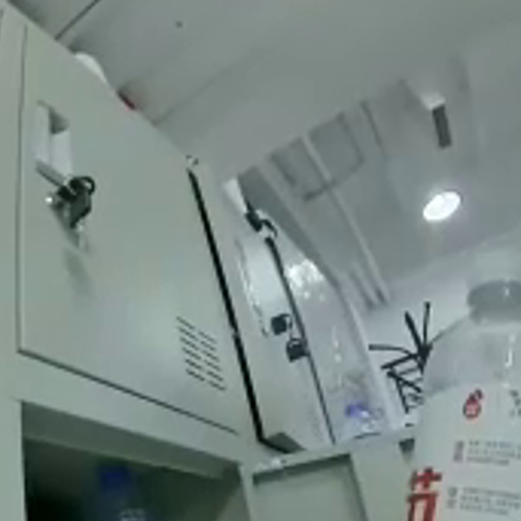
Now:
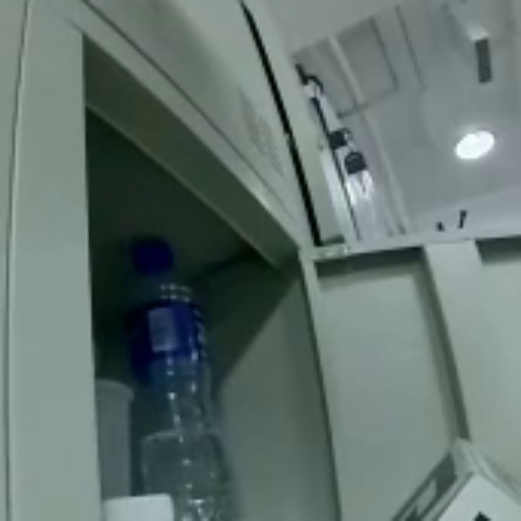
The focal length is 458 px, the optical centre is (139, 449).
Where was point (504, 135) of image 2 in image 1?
[469, 193]
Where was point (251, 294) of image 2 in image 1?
[201, 497]
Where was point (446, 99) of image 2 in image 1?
[409, 164]
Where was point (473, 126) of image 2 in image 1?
[439, 187]
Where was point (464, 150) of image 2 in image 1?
[432, 212]
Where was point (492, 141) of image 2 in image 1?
[457, 200]
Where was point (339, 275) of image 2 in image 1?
[276, 482]
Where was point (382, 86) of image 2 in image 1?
[348, 162]
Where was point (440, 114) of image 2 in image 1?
[405, 179]
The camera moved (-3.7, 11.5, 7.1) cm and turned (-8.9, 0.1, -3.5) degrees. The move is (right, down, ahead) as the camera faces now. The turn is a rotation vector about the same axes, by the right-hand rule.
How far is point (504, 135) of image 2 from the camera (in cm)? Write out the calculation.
In image 1: (469, 193)
Lens distortion: too large to triangulate
Depth ≈ 350.6 cm
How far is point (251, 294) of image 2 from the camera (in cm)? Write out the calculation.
In image 1: (201, 497)
Lens distortion: too large to triangulate
Depth ≈ 38.9 cm
